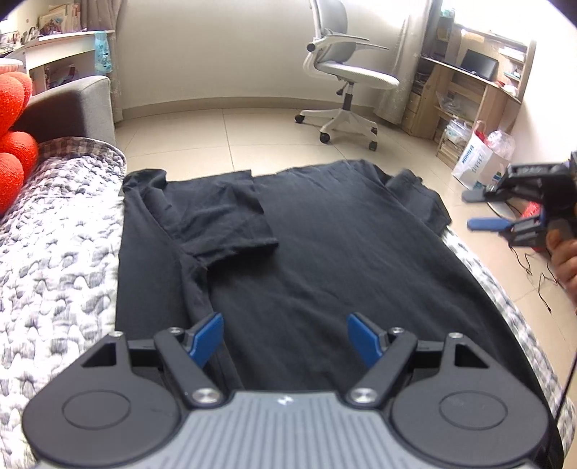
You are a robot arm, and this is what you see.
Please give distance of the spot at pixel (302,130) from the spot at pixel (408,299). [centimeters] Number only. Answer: 159.3
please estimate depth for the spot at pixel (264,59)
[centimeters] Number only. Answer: 159.6
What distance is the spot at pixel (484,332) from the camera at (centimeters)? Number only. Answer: 19.2
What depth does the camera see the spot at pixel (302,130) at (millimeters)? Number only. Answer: 1581
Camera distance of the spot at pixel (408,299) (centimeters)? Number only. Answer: 21.9
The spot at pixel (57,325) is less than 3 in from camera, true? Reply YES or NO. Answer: NO.
